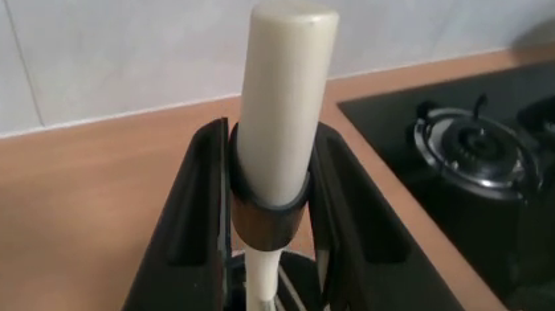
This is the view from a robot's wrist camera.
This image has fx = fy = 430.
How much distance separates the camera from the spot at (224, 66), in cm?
76.1 centimeters.

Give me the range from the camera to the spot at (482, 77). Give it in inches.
33.6 inches.

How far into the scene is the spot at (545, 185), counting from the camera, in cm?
67.0 centimeters.

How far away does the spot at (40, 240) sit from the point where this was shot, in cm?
51.0 centimeters.

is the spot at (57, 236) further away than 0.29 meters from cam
Yes.

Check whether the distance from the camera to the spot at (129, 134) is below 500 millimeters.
No.

